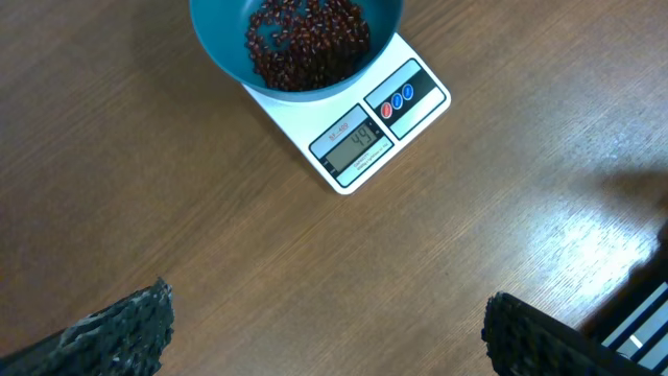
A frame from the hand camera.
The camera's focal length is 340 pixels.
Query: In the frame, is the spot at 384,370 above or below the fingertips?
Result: below
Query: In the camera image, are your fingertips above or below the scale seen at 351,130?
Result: below
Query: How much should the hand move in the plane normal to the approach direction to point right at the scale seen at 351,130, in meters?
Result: right 0.016, down 0.024
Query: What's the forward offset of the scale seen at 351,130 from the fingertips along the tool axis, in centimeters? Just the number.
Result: 25.6
